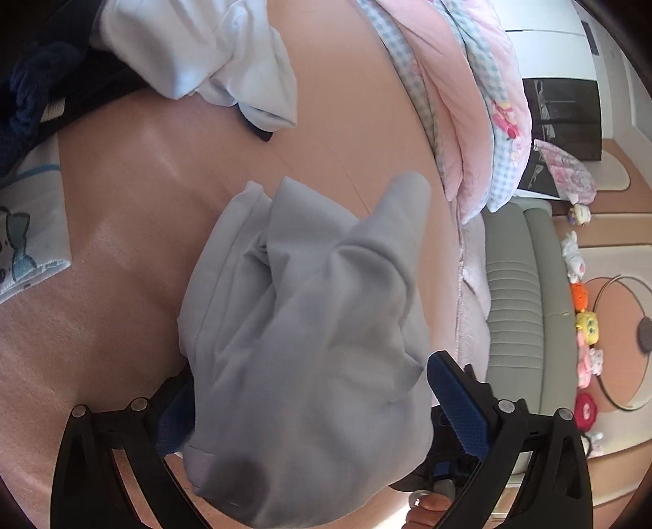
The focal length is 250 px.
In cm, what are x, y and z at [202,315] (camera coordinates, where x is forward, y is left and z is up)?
(9.1, 4.8, -1.4)

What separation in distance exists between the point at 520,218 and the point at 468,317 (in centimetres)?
96.0

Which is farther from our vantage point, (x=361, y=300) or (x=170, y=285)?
(x=170, y=285)

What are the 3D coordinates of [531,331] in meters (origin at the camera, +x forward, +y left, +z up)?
(0.798, -0.916, -0.232)

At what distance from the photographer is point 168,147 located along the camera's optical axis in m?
0.09

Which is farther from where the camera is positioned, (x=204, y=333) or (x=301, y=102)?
(x=301, y=102)

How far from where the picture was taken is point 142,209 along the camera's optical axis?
0.09m

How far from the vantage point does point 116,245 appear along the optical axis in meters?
0.08

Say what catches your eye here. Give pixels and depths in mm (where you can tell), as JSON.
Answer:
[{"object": "padded headboard", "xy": [518, 305], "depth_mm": 890}, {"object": "rolled-up pale grey garment", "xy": [306, 305], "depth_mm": 72}, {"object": "printed pillow", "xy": [29, 228]}, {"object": "peach bed sheet", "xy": [122, 244], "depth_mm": 79}, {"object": "crumpled white garment", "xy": [212, 61]}]

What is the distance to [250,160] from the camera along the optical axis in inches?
5.32

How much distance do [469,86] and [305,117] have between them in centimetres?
53.3

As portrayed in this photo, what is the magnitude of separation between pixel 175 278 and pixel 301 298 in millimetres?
65

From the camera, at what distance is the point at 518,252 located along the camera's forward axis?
1.01m

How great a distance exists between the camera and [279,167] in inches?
6.07

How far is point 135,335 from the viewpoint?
0.08m

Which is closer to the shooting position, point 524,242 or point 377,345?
point 377,345

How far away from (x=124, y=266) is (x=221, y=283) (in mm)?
45

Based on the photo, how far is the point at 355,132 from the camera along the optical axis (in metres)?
0.24
